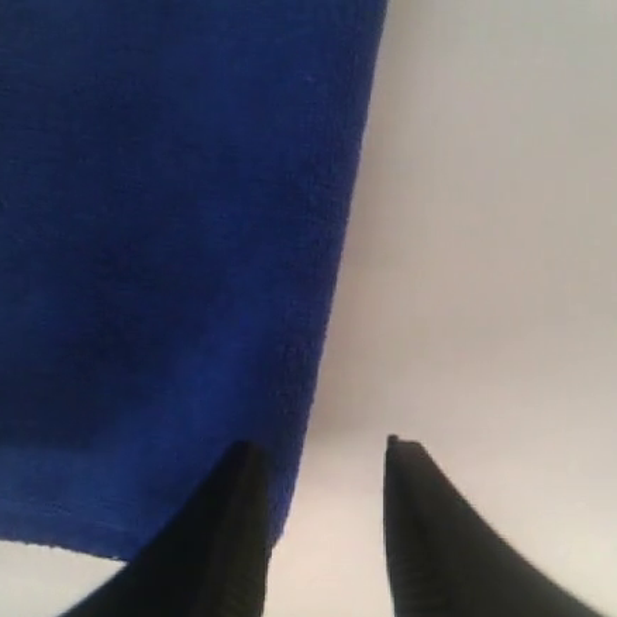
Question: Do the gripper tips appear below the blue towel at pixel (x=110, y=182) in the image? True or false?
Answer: true

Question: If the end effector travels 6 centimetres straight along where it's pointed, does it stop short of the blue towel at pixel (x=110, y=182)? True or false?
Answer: false

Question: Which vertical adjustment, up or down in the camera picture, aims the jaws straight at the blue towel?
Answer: up

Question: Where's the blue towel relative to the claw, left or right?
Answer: left

